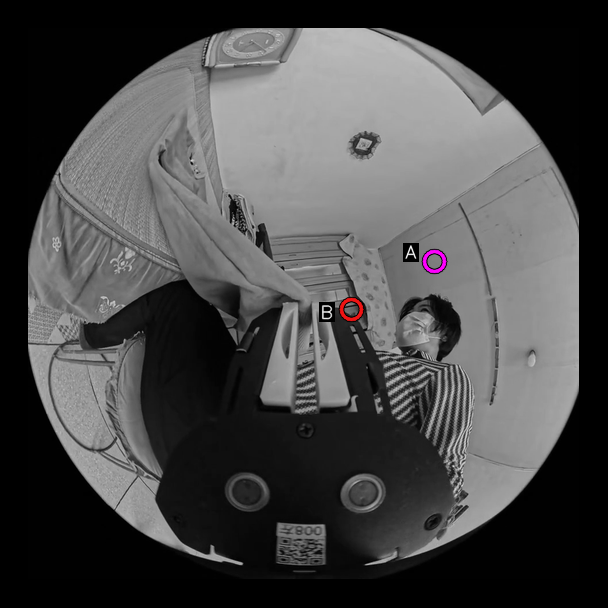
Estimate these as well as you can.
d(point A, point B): 1.46 m.
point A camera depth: 1.84 m.
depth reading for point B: 2.02 m.
